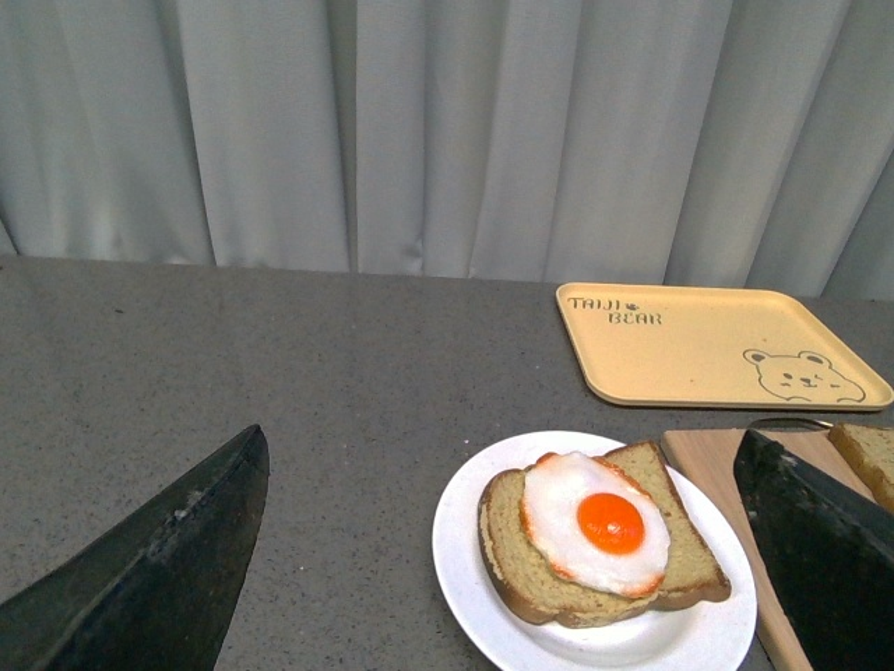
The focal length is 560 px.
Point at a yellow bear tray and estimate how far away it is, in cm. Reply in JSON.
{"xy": [653, 345], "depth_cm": 61.8}
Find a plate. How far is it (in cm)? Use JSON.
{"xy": [706, 636], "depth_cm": 32.0}
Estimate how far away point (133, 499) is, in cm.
40.2
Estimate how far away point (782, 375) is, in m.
0.587
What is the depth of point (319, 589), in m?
0.351
